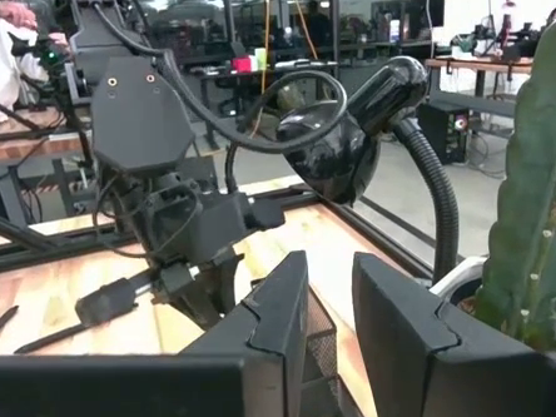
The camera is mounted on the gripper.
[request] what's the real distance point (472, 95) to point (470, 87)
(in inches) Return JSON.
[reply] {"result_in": 5.7}
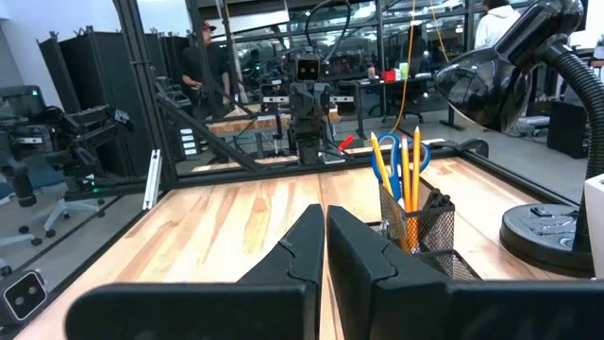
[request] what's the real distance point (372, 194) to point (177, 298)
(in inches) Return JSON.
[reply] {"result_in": 23.5}
